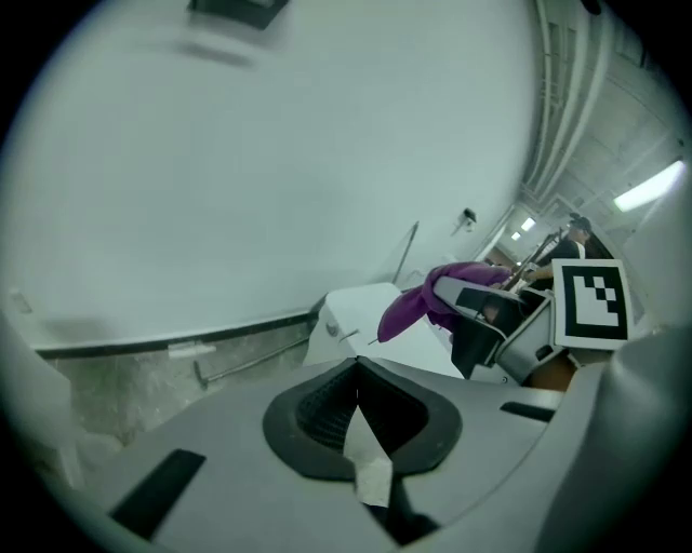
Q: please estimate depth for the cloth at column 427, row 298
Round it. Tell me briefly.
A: Estimated at 18 cm.
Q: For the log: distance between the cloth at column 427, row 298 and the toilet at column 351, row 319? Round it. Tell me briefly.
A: 31 cm
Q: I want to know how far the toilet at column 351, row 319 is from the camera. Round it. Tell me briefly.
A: Roughly 46 cm.
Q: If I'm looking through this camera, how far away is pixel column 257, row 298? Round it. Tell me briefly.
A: About 62 cm.
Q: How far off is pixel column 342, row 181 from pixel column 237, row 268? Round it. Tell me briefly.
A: The distance is about 44 cm.
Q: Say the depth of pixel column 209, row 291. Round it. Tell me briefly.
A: Pixel column 209, row 291 sits about 45 cm away.
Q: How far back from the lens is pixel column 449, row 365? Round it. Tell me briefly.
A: Roughly 52 cm from the viewpoint.
